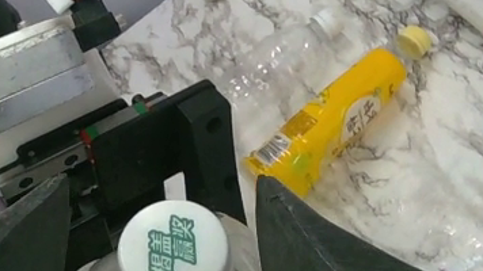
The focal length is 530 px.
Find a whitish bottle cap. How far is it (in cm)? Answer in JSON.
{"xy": [172, 248], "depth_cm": 13.6}
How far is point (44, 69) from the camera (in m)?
0.164
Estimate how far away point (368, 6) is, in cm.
58.9
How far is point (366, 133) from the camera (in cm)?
52.1
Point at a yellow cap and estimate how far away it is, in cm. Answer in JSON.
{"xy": [414, 39], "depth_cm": 50.3}
